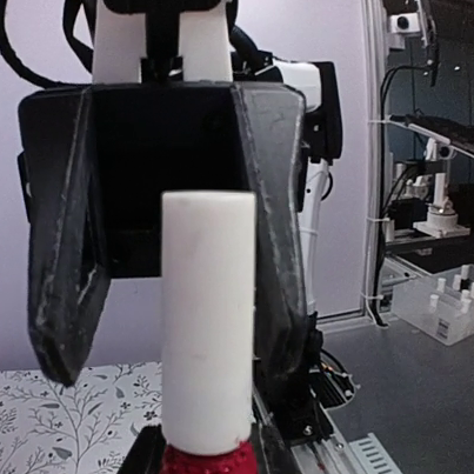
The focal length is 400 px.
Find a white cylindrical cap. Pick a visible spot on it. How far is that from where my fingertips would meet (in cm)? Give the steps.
Where the fingertips would meet: pixel (206, 442), depth ≈ 9.4 cm
White cylindrical cap: pixel (207, 226), depth ≈ 5.7 cm
Ahead = object depth - fingertip depth = 5.7 - 9.4 = -3.7 cm
Right of the fingertips ≈ 0.0 cm
Down from the fingertips ≈ -5.4 cm
Distance = √(ahead² + right² + down²) = √((-3.7)² + 0.0² + (-5.4)²) = 6.5 cm
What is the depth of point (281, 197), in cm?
8.6
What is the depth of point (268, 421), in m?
0.50
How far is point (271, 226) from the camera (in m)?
0.08
